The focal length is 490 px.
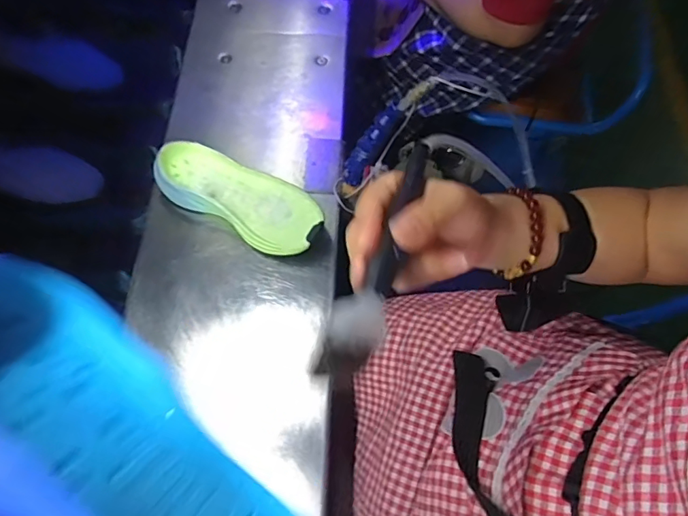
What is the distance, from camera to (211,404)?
55.0 centimetres

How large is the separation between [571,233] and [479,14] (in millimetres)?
483

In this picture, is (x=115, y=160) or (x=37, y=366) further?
(x=115, y=160)

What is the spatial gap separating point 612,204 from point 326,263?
329 mm

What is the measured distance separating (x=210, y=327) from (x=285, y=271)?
0.107m

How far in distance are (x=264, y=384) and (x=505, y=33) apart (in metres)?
0.583

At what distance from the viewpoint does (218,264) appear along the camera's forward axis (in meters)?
0.616

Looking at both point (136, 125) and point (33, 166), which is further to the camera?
point (136, 125)

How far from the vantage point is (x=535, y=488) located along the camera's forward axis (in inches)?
14.61

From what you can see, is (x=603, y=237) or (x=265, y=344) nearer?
(x=603, y=237)

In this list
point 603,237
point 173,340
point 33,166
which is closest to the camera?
point 603,237

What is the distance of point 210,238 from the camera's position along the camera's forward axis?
62.7 cm

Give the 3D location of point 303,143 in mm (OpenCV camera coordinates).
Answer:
(-54, -156, 679)

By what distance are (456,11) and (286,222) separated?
0.434 m

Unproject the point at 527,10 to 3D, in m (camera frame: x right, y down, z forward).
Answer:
(0.245, -0.331, 0.645)

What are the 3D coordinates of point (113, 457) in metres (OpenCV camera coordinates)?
(-0.093, 0.081, 0.210)

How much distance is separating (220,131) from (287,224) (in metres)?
0.198

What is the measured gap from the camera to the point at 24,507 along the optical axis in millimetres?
180

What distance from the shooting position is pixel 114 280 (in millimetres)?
663

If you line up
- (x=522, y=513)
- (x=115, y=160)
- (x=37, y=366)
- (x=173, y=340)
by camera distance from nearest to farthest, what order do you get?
(x=37, y=366) < (x=522, y=513) < (x=173, y=340) < (x=115, y=160)

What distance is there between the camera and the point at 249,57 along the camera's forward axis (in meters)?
0.762

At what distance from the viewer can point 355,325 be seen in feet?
0.755

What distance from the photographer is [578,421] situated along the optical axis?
38.4 centimetres
